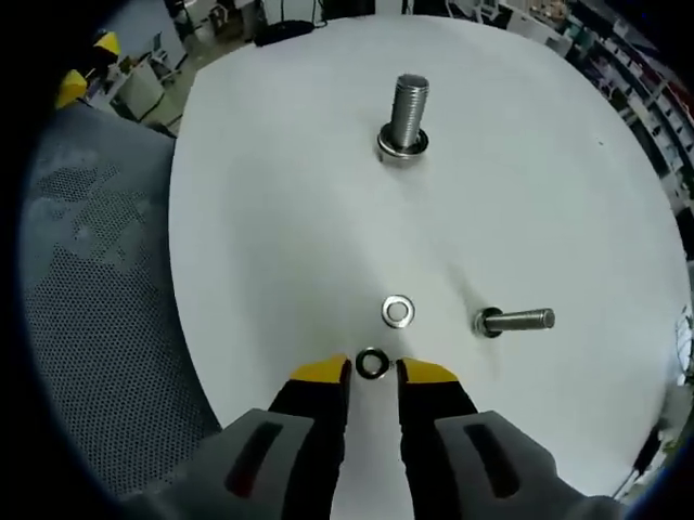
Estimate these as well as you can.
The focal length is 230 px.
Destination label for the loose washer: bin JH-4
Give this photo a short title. Gripper above bolts and metal rings
How far does the camera sit from the upright threaded stud seen at 407,117 (centimeters)? Digits only. 11.5
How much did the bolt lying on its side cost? The photo doesn't show what that bolt cost, so I can't tell.
How much distance separates the camera from the spot at pixel 278,289 (centimeters)? Digits only. 13.1
How far is the spot at pixel 451,261 from me, looking through this camera (centimeters)? Digits only. 13.5
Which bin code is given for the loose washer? JH-4
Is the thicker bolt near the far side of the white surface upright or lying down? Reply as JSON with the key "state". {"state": "upright"}
How far apart are the spot at pixel 240,255 and the upright threaded stud seen at 407,117 in real space, point to point (centimeters)? Digits only. 13.6
